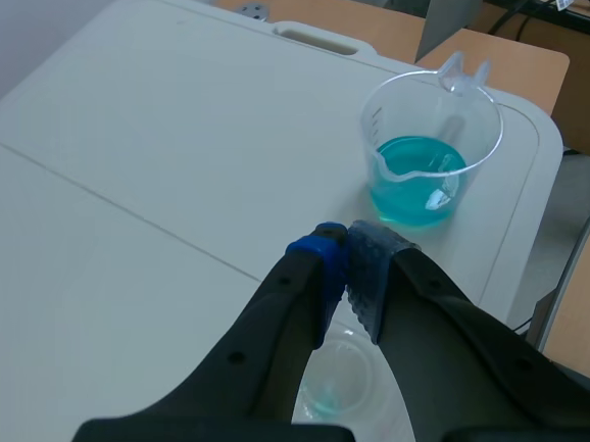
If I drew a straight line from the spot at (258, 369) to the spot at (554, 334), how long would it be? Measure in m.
approx. 0.520 m
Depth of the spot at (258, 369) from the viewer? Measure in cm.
approx. 6.7 cm
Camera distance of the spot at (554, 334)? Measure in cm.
approx. 46.3 cm
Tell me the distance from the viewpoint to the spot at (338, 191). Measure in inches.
approx. 14.0 in
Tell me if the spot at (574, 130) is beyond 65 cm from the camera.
yep
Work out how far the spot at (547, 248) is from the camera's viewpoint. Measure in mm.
approx. 1244 mm
